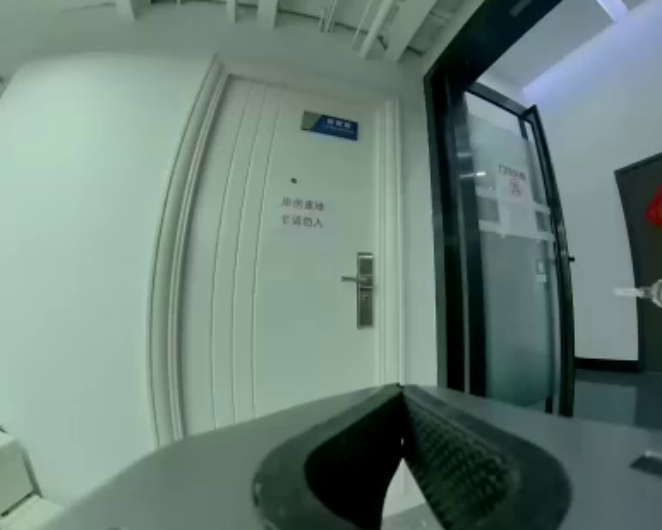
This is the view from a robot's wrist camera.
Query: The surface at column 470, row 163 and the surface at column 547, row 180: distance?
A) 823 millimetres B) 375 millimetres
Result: A) 823 millimetres
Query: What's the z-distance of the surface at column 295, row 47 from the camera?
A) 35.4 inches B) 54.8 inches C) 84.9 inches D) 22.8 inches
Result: B) 54.8 inches
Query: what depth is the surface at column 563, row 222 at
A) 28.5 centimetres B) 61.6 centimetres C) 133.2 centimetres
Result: C) 133.2 centimetres
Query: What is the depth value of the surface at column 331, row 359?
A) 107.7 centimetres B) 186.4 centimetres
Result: A) 107.7 centimetres
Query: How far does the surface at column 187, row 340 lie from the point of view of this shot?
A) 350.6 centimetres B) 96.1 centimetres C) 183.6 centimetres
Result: B) 96.1 centimetres
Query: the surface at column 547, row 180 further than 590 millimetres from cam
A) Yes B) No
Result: A) Yes
